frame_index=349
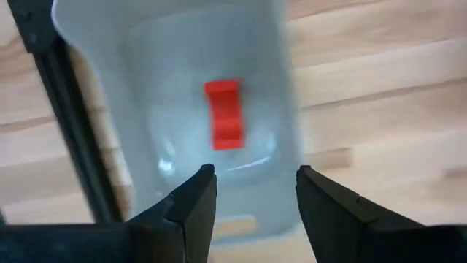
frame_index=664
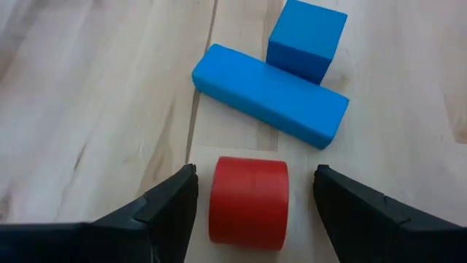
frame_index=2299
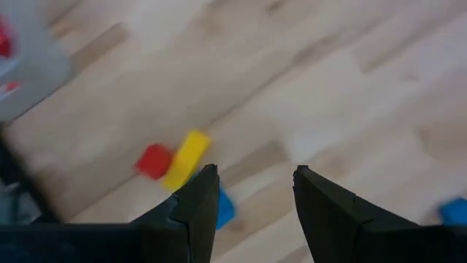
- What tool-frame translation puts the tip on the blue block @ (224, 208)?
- Left by 23 mm, down by 116 mm, forward by 127 mm
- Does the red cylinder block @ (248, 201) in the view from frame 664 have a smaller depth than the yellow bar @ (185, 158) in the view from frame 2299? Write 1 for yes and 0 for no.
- 1
